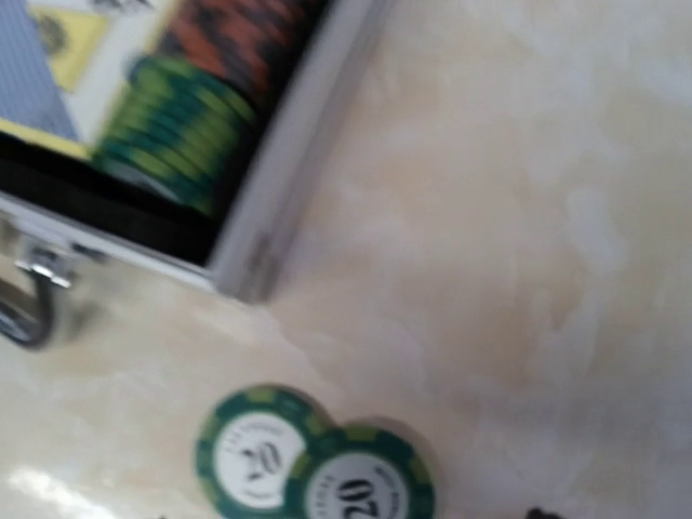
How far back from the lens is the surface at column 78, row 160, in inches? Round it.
Approx. 6 in
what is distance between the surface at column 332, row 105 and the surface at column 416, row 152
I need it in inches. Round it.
Approx. 1 in
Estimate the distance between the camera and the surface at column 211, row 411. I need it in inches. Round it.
Approx. 6 in
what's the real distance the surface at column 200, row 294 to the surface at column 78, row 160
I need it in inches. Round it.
Approx. 2 in
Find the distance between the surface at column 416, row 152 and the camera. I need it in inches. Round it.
Approx. 6 in
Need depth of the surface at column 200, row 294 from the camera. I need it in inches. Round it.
Approx. 6 in
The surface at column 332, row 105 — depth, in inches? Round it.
Approx. 6 in
